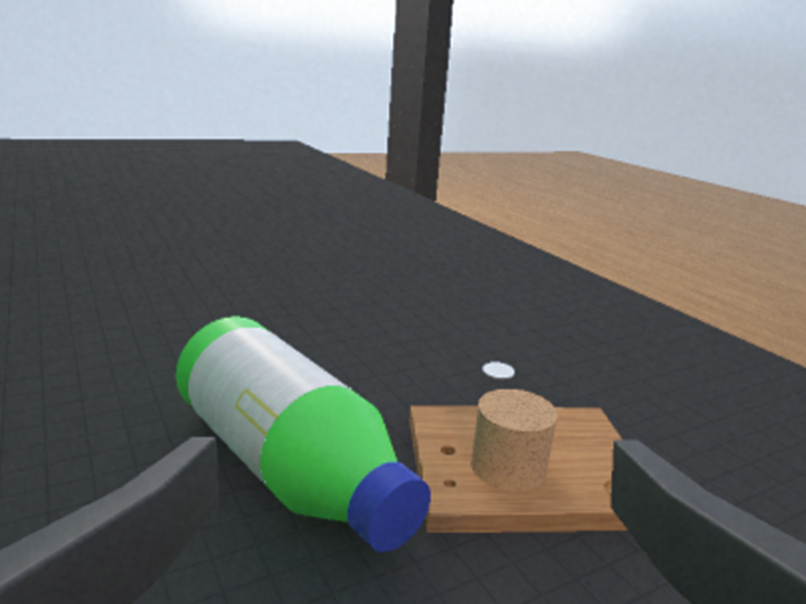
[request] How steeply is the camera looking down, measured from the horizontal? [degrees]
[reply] 22°
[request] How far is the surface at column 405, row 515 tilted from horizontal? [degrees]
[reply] 90°
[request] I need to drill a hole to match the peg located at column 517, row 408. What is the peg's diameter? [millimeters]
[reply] 35 millimeters
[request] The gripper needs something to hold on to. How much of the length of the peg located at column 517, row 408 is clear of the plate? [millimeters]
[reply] 32 millimeters
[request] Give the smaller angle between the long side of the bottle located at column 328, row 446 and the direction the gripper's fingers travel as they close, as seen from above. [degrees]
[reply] 48°
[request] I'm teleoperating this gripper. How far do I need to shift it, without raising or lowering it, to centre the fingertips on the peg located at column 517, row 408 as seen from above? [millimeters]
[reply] 129 millimeters
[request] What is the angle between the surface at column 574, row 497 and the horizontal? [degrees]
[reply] 0°
